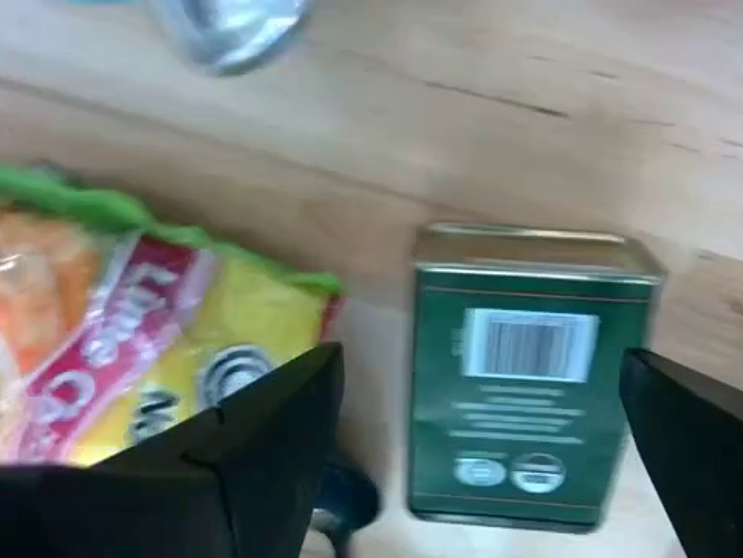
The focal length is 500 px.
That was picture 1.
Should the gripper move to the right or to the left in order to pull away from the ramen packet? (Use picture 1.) right
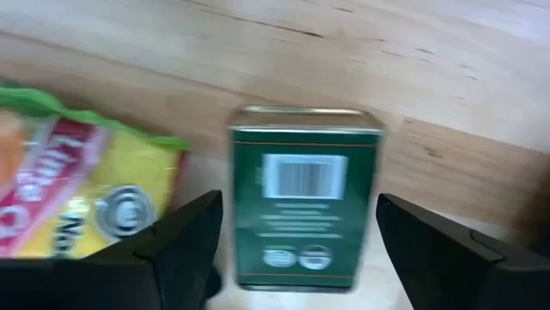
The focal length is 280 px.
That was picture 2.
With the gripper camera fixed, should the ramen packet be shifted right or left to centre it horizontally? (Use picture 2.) right
